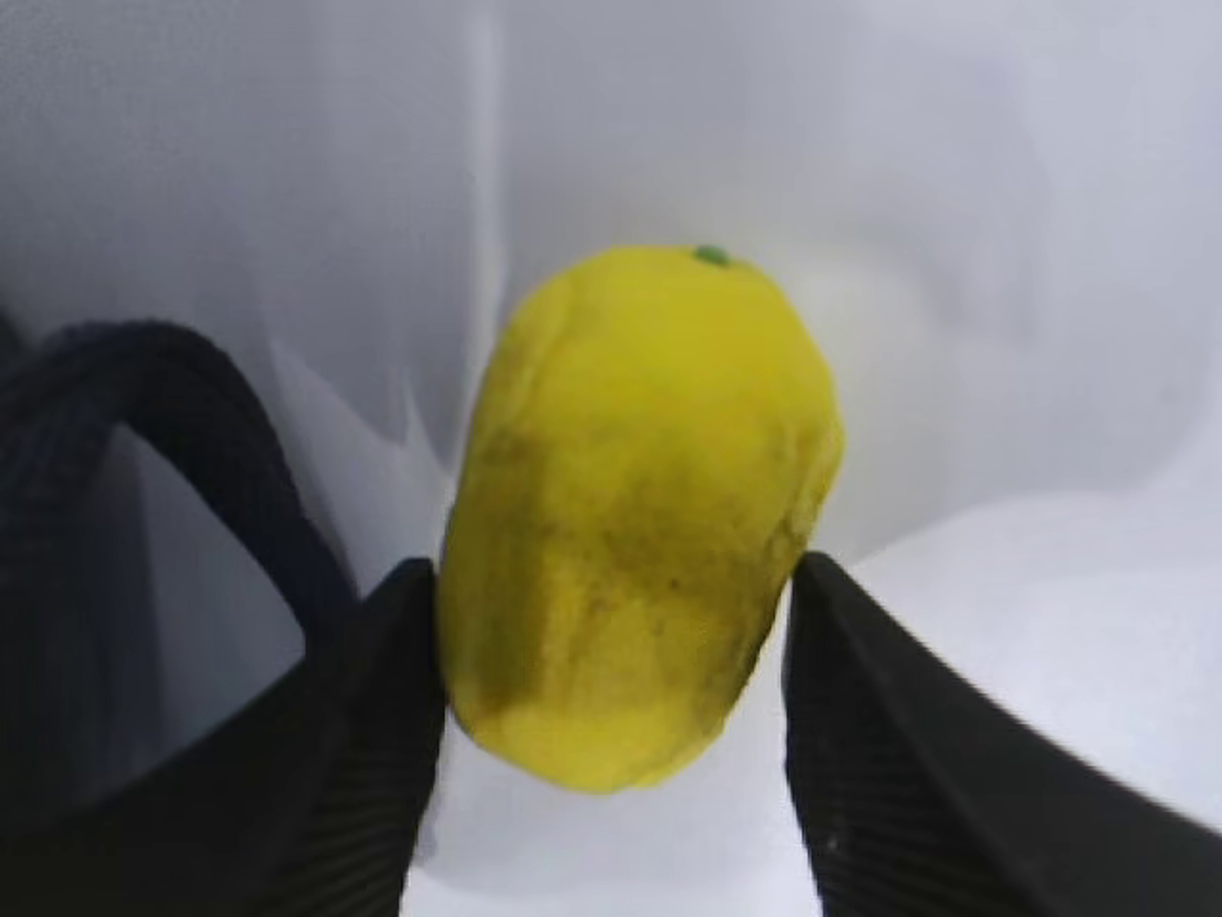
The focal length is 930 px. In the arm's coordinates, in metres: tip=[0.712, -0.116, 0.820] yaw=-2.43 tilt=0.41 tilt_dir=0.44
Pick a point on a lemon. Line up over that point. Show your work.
Lemon: pixel (638, 518)
Where the gripper would land: (606, 620)
Offset right in the image ≈ 0.008 m
Offset up in the image ≈ 0.020 m
Image right, in the arm's axes = (cos(yaw), sin(yaw)) = (cos(-2.43), sin(-2.43)) = (-0.757, -0.653)
Image up, in the arm's axes = (-sin(yaw), cos(yaw)) = (0.653, -0.757)
Move = offset right * image right + offset up * image up = 0.008 * (-0.757, -0.653) + 0.020 * (0.653, -0.757) = (0.007, -0.020) m
Target = tip + move = (0.712, -0.116) + (0.007, -0.020) = (0.719, -0.136) m
Distance to move = sqrt(0.007^2 + (-0.020)^2) = 0.021 m
Lined up to begin with (within 0.02 m)? 0.021 >= 0.02, so no
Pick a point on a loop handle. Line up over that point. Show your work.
Loop handle: pixel (134, 459)
Where the gripper would land: (606, 620)
Offset right in the image ≈ -0.093 m
Offset up in the image ≈ 0.005 m
Image right, in the arm's axes = (cos(yaw), sin(yaw)) = (cos(-2.43), sin(-2.43)) = (-0.757, -0.653)
Image up, in the arm's axes = (-sin(yaw), cos(yaw)) = (0.653, -0.757)
Move = offset right * image right + offset up * image up = -0.093 * (-0.757, -0.653) + 0.005 * (0.653, -0.757) = (0.074, 0.057) m
Target = tip + move = (0.712, -0.116) + (0.074, 0.057) = (0.786, -0.059) m
Distance to move = sqrt(0.074^2 + 0.057^2) = 0.093 m
Lined up to begin with (within 0.02 m)? 0.093 >= 0.02, so no
